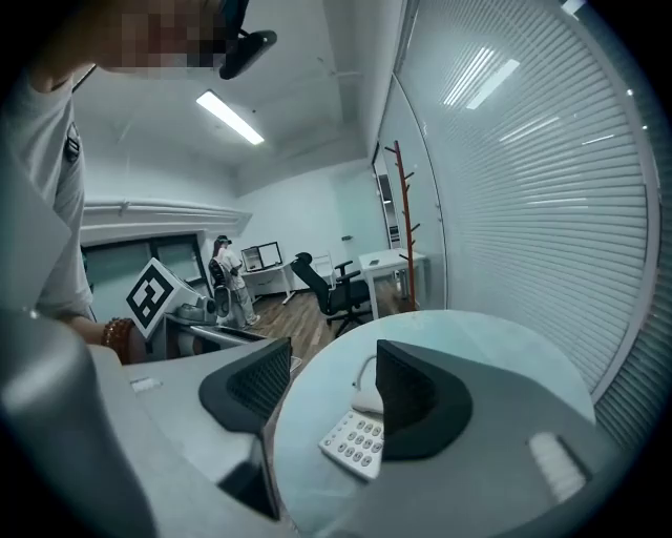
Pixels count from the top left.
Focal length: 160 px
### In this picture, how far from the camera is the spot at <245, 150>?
2.61 meters

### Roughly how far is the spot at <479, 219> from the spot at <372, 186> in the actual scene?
2.54 meters

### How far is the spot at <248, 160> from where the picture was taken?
2.95 meters

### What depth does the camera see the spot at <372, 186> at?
2.85 meters

